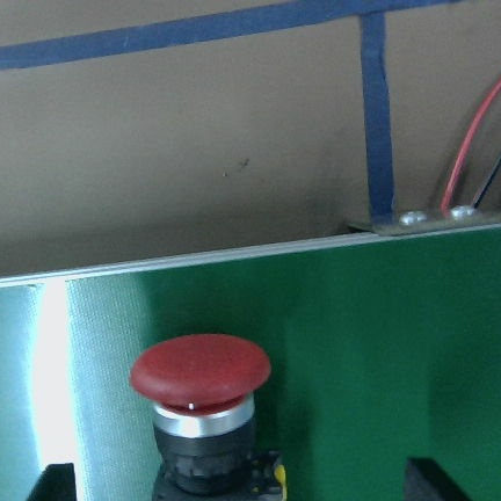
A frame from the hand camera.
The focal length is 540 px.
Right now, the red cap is 0.035 metres from the gripper tips.
